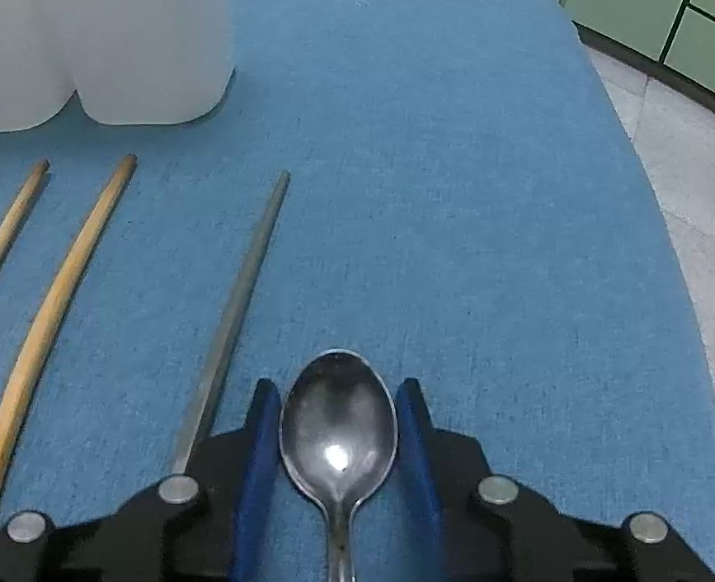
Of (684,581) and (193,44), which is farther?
(193,44)

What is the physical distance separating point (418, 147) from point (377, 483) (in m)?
0.13

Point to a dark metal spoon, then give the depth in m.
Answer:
(336, 428), 0.117 m

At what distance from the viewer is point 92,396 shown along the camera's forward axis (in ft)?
0.41

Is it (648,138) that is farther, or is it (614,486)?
(648,138)

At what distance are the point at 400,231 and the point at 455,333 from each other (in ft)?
0.13

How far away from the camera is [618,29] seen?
1286 millimetres

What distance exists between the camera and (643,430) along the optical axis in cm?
13.1

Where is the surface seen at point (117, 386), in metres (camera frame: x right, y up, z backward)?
(-0.065, -0.027, -0.126)

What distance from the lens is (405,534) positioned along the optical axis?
0.11 m

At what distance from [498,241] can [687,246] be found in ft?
3.26

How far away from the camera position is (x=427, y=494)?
84mm

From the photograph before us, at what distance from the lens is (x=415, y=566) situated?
0.11 metres

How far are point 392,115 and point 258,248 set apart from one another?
8.8cm

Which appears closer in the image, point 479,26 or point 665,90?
point 479,26

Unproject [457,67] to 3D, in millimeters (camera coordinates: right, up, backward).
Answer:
(50, 111, -232)

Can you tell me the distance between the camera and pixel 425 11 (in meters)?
0.27

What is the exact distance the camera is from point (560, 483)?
12.1cm
